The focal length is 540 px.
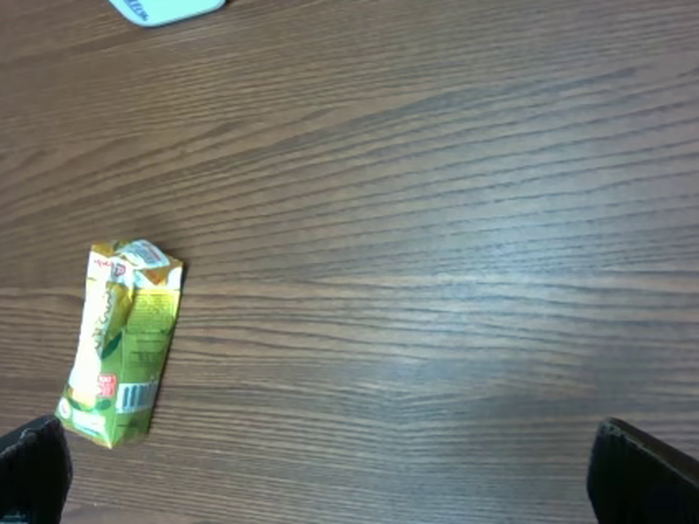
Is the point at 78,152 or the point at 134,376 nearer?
the point at 134,376

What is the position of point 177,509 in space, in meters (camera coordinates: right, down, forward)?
(-0.120, 0.173, 0.371)

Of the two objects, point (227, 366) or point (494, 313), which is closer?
point (494, 313)

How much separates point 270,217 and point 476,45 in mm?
179

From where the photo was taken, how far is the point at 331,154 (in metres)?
0.37

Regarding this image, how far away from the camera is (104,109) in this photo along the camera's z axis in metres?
0.43

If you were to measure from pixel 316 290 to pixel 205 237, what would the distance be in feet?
0.31

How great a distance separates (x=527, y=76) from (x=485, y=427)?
216 millimetres

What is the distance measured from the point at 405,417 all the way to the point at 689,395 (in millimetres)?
155

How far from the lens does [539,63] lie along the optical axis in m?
0.34

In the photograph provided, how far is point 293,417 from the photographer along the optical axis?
1.165ft

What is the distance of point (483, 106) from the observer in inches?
13.50

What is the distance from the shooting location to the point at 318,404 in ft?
1.15

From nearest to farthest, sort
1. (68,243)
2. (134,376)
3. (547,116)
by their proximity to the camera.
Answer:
1. (547,116)
2. (134,376)
3. (68,243)

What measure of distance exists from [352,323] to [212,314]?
4.10 inches

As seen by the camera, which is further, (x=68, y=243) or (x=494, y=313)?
(x=68, y=243)

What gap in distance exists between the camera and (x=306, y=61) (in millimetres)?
382

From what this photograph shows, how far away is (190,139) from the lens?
402 mm

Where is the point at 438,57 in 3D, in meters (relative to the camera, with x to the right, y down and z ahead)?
(0.059, -0.136, 0.354)

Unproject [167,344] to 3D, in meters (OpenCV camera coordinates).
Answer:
(-0.132, 0.060, 0.383)

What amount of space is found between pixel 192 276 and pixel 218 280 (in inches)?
0.88

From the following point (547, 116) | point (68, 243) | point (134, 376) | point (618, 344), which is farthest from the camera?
point (68, 243)

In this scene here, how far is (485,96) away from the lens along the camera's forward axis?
34.3 centimetres
